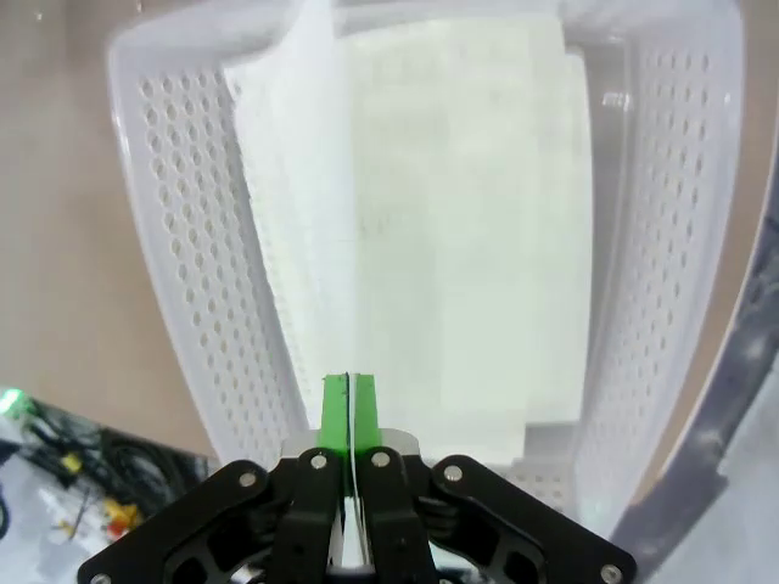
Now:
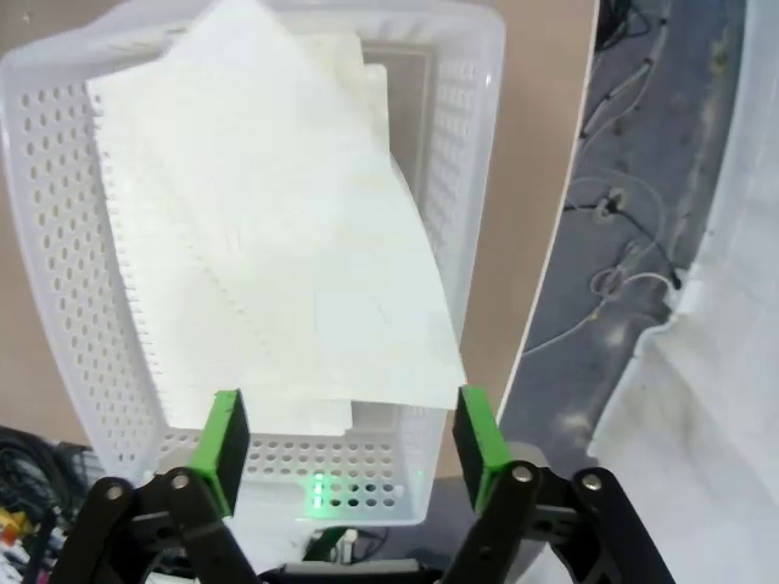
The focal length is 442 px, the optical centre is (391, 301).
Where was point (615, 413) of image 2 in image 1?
[747, 435]
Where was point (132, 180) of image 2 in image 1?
[280, 179]
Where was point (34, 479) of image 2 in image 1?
[151, 476]
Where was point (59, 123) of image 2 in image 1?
[190, 116]
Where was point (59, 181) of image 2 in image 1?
[190, 179]
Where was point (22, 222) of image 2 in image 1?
[147, 225]
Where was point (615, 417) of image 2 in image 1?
[746, 440]
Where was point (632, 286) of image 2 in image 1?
[772, 300]
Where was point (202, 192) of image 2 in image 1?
[367, 195]
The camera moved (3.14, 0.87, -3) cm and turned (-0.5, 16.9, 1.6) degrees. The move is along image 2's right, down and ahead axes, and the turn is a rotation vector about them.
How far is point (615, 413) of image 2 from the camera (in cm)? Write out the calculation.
Match in image 1: (747, 435)
Lens distortion: too large to triangulate
Estimated depth ≈ 146.8 cm
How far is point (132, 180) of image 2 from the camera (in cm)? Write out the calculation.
Match in image 1: (280, 179)
Lens distortion: too large to triangulate
Estimated depth ≈ 21.0 cm
